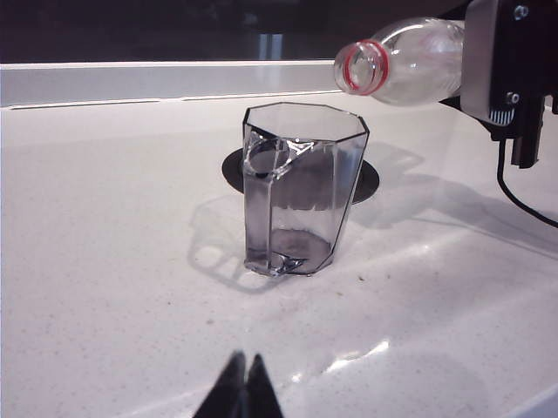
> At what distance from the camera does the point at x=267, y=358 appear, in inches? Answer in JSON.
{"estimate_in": 8.6}
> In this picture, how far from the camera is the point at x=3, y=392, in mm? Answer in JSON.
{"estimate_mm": 189}
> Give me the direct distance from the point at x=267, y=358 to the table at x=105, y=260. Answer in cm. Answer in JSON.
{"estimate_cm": 14.0}
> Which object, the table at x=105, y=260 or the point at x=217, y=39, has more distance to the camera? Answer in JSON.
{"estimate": "point at x=217, y=39"}
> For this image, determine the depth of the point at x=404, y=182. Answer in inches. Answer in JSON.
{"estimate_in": 17.0}
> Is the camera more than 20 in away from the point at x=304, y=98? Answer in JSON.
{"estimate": true}
